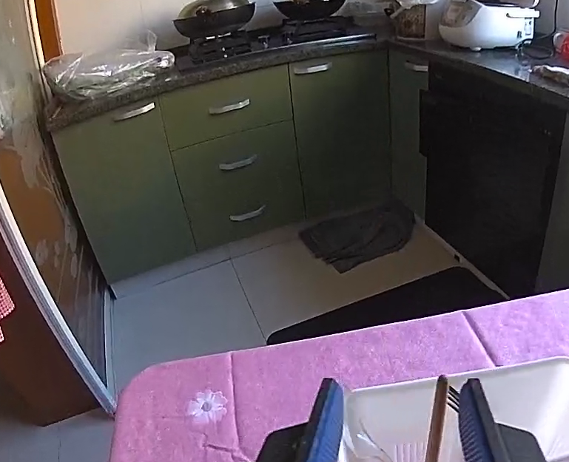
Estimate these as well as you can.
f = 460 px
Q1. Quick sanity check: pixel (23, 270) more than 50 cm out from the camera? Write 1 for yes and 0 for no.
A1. 1

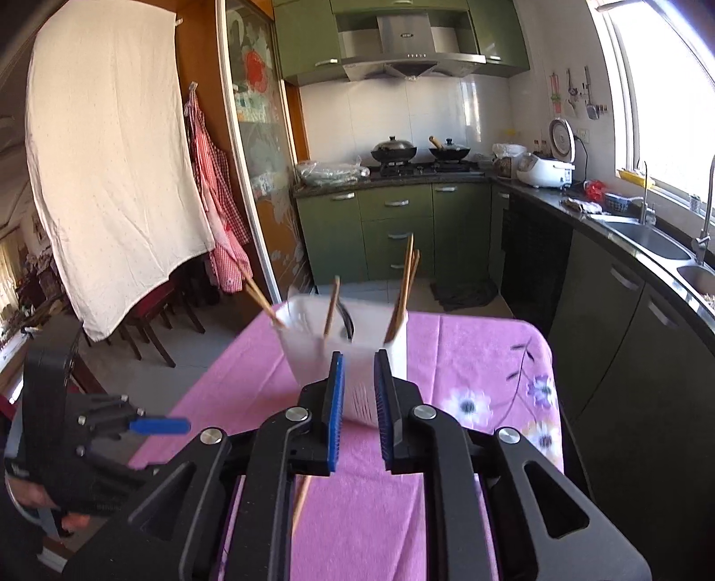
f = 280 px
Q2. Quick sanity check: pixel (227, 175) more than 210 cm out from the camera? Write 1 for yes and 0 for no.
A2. 0

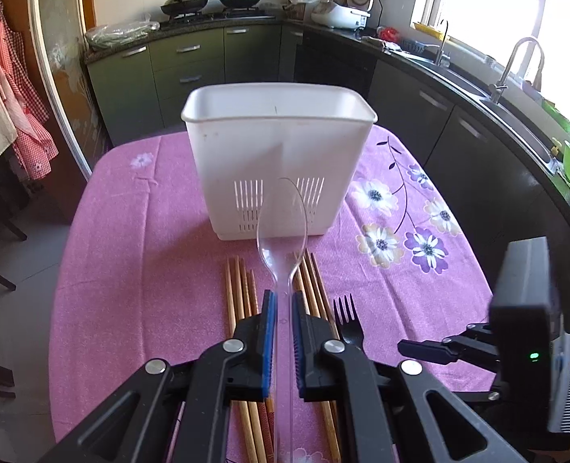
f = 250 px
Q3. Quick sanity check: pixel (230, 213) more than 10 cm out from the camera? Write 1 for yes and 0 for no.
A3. 1

